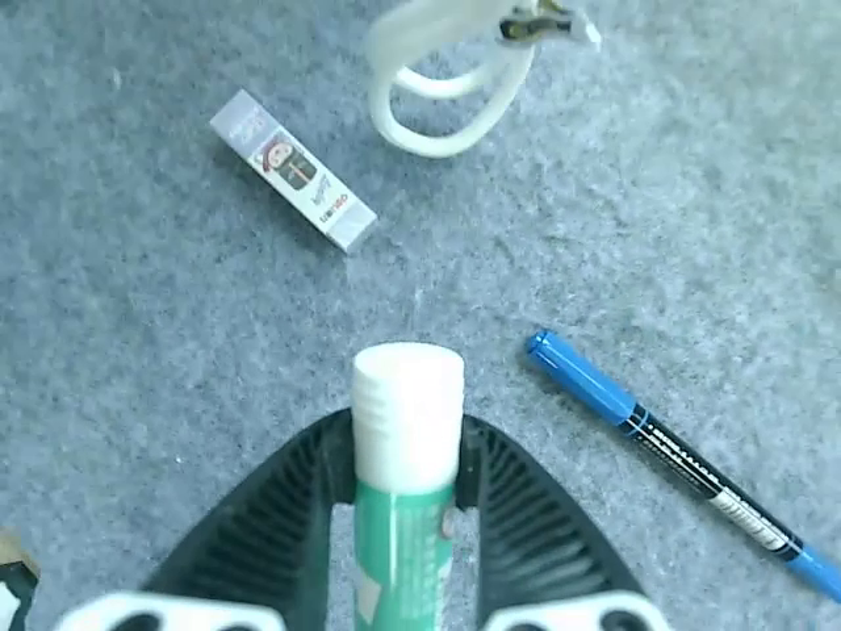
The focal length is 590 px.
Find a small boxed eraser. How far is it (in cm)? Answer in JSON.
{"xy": [292, 170], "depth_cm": 19.1}
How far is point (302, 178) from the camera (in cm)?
19.1
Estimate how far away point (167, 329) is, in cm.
20.3
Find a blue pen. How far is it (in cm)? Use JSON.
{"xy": [670, 454], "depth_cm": 19.8}
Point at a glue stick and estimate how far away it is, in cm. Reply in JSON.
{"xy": [409, 396], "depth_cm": 10.8}
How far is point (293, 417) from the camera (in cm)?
20.4
